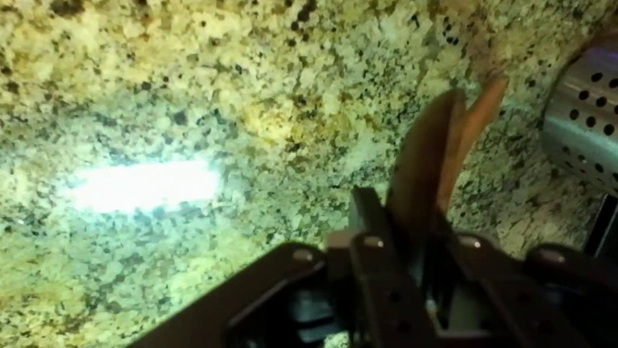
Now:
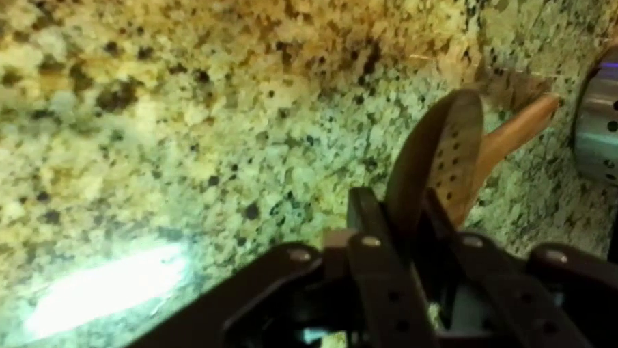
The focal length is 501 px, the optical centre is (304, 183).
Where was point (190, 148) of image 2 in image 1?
[127, 55]
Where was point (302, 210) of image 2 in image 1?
[227, 127]
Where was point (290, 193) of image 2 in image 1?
[216, 110]
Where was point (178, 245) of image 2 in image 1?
[112, 131]
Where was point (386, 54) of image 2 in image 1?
[323, 6]
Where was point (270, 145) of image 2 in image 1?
[199, 67]
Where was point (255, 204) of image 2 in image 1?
[182, 112]
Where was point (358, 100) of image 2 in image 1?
[290, 42]
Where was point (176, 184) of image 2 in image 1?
[113, 82]
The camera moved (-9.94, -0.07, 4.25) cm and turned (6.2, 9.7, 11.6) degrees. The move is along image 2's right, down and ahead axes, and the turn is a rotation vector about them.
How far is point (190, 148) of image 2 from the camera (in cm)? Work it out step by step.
In image 1: (127, 55)
Lens distortion: small
Without the rotation = (127, 55) rotated by (-6.2, -9.7, -11.6) degrees = (11, 152)
Parallax in x = 11 − 190 = -179 px
Pixels from centre = 11 − 304 = -293 px
Depth = (focal length × move right − pixels from centre × move ahead) / parallax = (501 × (-9.94) − (-293) × 4.25) / (-179) = (-4979.94 − (-1245.25)) / (-179) = -3734.69 / (-179) = 20.9 cm
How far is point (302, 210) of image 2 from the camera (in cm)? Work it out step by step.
In image 1: (227, 127)
Lens distortion: small
Without the rotation = (227, 127) rotated by (-6.2, -9.7, -11.6) degrees = (133, 206)
Parallax in x = 133 − 302 = -169 px
Pixels from centre = 133 − 304 = -171 px
Depth = (focal length × move right − pixels from centre × move ahead) / parallax = (501 × (-9.94) − (-171) × 4.25) / (-169) = (-4979.94 − (-726.75)) / (-169) = -4253.19 / (-169) = 25.2 cm
